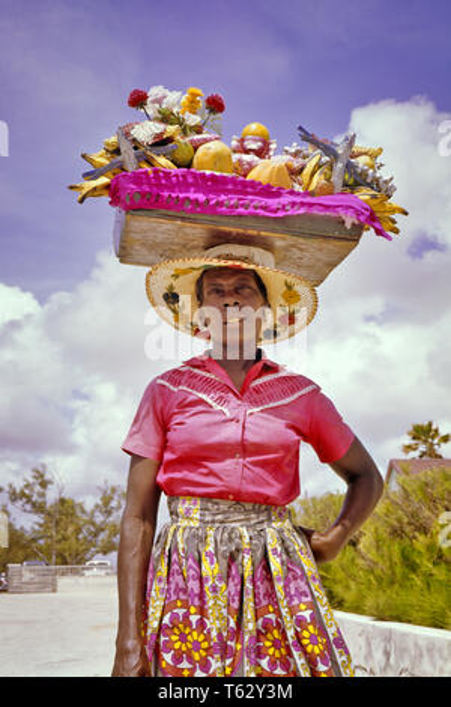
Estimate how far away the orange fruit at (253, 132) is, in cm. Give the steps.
Edge pixels: (240, 133), (269, 136)
Physical size ≈ 11.2 cm
Size in the image = √((269 - 240)² + (136 - 133)²) = 29 px
Focal length ≈ 690 px
Depth = focal length × physical size / size in the image = 690 × 11.2 / 29 = 266.5 cm
